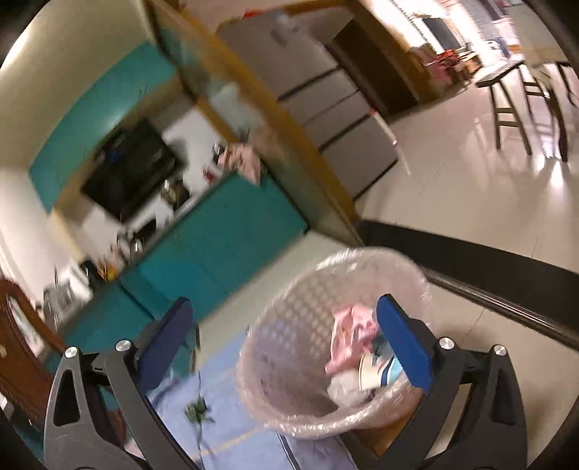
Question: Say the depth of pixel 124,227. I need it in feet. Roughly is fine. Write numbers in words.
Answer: six feet

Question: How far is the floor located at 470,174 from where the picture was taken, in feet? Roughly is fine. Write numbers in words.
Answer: three feet

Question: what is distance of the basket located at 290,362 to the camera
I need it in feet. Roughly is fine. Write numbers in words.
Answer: one foot

